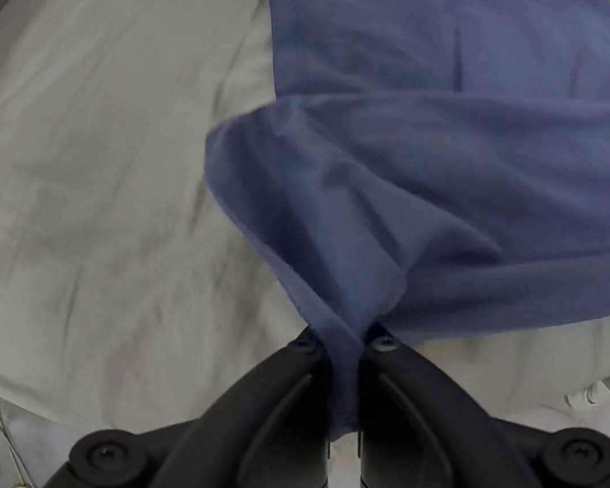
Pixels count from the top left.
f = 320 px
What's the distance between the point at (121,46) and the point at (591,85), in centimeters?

35.5cm.

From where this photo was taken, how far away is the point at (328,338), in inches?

4.0in.

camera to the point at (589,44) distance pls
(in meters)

0.158m.

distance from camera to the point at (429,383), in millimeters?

72mm.

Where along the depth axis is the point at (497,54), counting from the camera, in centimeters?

16.0cm.

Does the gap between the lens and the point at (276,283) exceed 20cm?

Nope.

